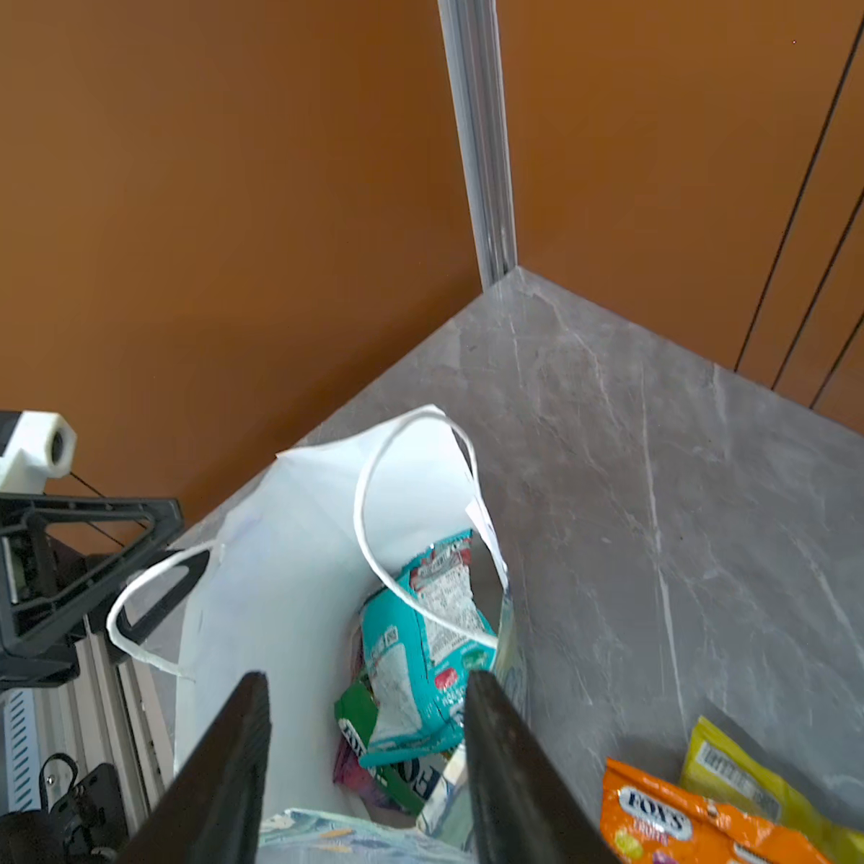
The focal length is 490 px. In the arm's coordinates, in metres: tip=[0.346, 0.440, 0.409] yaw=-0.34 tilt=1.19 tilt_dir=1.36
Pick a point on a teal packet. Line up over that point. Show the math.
Teal packet: pixel (428, 636)
Going straight down, the gripper lands at: (517, 826)
Error right in the picture ≈ -0.042 m
Error up in the picture ≈ 0.106 m
Picture right, in the arm's axes = (cos(yaw), sin(yaw)) = (cos(-0.34), sin(-0.34)) = (0.943, -0.333)
Picture up, in the arm's axes = (-sin(yaw), cos(yaw)) = (0.333, 0.943)
Move = error right * picture right + error up * picture up = -0.042 * (0.943, -0.333) + 0.106 * (0.333, 0.943) = (-0.004, 0.114) m
New position = tip + move = (0.346, 0.440) + (-0.004, 0.114) = (0.342, 0.554) m
Distance to move = sqrt((-0.004)^2 + 0.114^2) = 0.114 m
Lined up already (within 0.02 m)? 0.114 >= 0.02, so no
